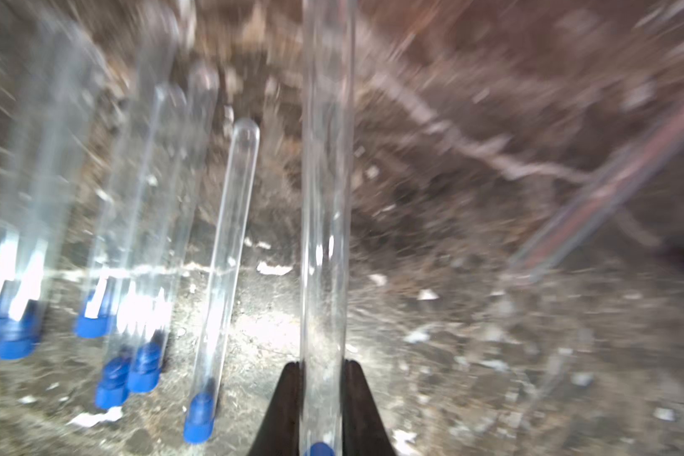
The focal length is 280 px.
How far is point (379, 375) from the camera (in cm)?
16.1
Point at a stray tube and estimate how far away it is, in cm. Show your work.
Location: (616, 188)
Opposite edges: (608, 161), (636, 190)
Apparent size = √((636 − 608)² + (190 − 161)²) = 40 px
Actual size ≈ 2.1 cm
Distance from the camera = focal length × actual size ÷ apparent size = 280 × 2.1 ÷ 40 = 14.7 cm
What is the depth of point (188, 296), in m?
0.160
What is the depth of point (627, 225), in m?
0.151
